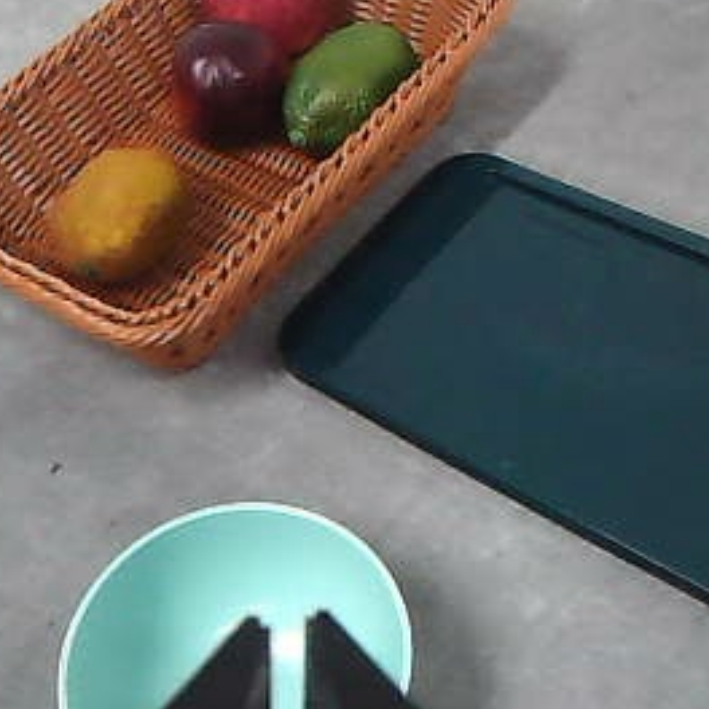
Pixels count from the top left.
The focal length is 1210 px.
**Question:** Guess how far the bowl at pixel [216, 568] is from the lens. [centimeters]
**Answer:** 44.7 centimeters.

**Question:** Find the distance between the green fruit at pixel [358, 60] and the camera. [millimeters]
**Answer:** 583 millimeters.

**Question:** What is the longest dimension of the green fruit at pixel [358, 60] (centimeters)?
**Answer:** 7.4 centimeters.

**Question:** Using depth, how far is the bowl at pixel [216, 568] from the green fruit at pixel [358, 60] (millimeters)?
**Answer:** 267 millimeters.

